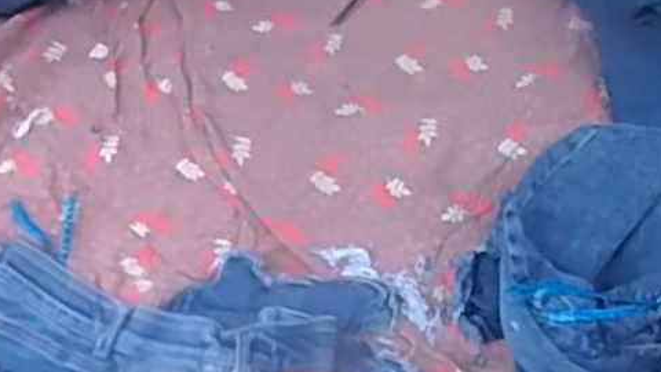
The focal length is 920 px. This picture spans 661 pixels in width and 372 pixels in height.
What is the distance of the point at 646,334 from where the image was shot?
0.756m

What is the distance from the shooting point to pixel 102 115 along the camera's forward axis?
3.167 feet

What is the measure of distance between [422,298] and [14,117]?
0.455 meters

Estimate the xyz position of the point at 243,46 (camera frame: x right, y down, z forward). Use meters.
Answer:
(-0.093, -0.150, 0.995)

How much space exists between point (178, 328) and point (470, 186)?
1.002 feet

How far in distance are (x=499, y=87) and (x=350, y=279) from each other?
0.241 meters

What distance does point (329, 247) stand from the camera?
91.4 centimetres

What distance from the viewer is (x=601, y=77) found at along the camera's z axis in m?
0.890

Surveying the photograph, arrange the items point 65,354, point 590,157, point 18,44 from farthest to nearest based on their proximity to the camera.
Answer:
point 18,44
point 65,354
point 590,157

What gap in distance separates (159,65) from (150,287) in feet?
0.764

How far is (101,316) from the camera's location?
0.924m

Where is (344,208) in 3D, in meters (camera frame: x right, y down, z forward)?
(0.015, 0.022, 0.911)

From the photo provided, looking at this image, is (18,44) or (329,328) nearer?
(329,328)

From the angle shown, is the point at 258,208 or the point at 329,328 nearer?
the point at 329,328

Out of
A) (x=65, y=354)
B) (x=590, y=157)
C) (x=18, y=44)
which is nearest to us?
(x=590, y=157)

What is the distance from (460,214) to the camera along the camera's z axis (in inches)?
35.26

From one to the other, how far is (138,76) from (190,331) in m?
0.282

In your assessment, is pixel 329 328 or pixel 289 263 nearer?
pixel 329 328

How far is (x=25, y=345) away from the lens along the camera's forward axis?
90.9 cm

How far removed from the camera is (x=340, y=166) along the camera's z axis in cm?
91.4

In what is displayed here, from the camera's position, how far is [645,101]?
85.6 cm

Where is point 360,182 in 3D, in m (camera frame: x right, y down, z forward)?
(0.030, -0.004, 0.909)

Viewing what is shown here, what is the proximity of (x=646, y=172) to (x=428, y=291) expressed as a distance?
0.789ft
